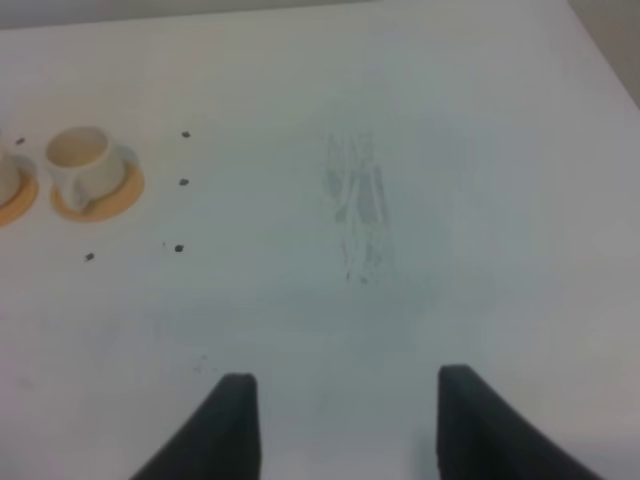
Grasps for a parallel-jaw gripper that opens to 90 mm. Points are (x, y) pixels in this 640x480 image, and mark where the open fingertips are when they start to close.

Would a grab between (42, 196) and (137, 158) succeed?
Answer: Yes

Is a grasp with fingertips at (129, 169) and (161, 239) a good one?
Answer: No

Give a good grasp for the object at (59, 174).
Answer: [[43, 194], [136, 160]]

